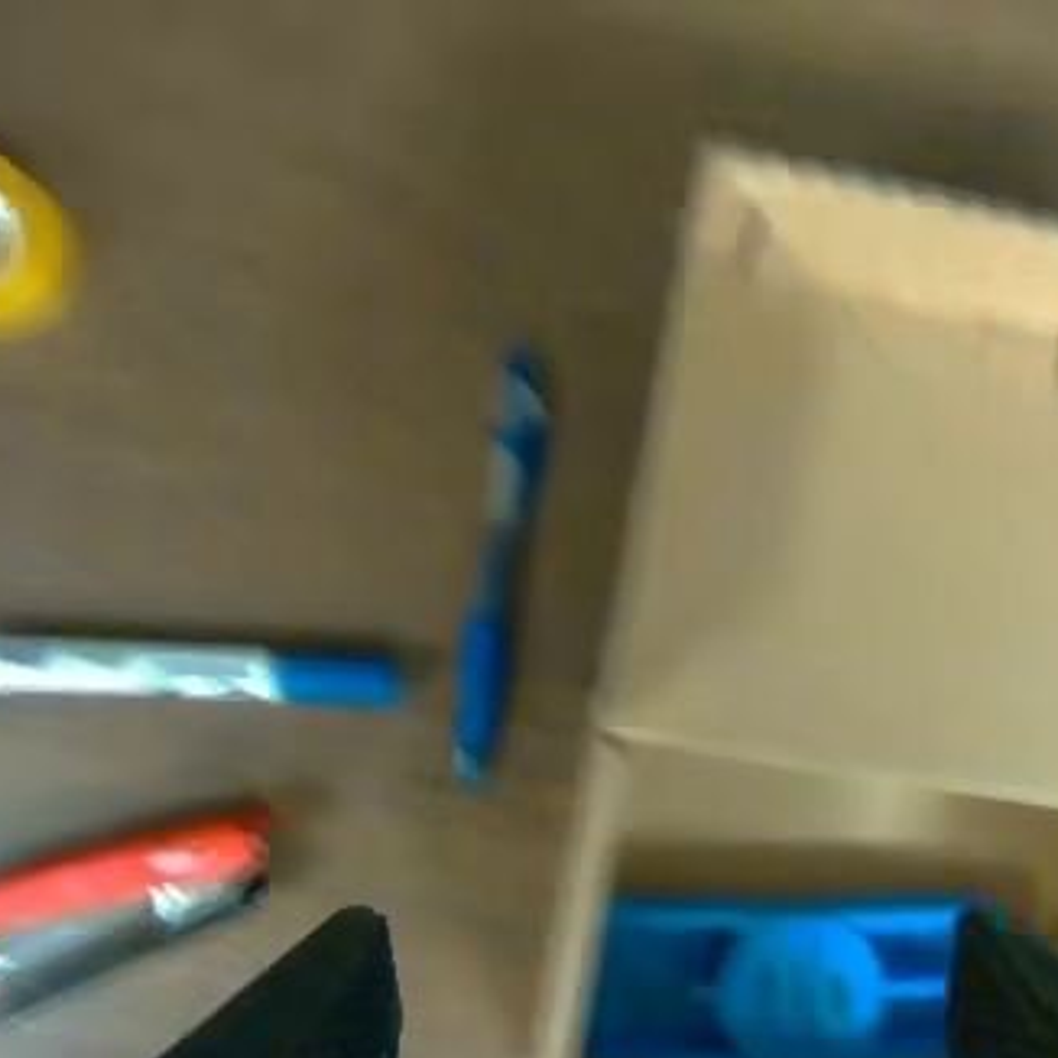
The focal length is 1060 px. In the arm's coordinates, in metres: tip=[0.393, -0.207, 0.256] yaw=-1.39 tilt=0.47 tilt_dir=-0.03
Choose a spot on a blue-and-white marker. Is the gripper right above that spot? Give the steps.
Blue-and-white marker: at (167, 676)
Spot straight below the gripper: (606, 726)
Error right in the image ~ -0.136 m
Error up in the image ~ 0.003 m
Image right, in the arm's axes = (cos(yaw), sin(yaw)) = (cos(-1.39), sin(-1.39)) = (0.180, -0.984)
Image up, in the arm's axes = (-sin(yaw), cos(yaw)) = (0.984, 0.180)
Move = error right * image right + error up * image up = -0.136 * (0.180, -0.984) + 0.003 * (0.984, 0.180) = (-0.022, 0.134) m
Goal = tip + move = (0.393, -0.207) + (-0.022, 0.134) = (0.371, -0.073) m
Length of the move = sqrt((-0.022)**2 + 0.134**2) = 0.136 m
Lined up (within 0.02 m)? 0.136 >= 0.02, so no
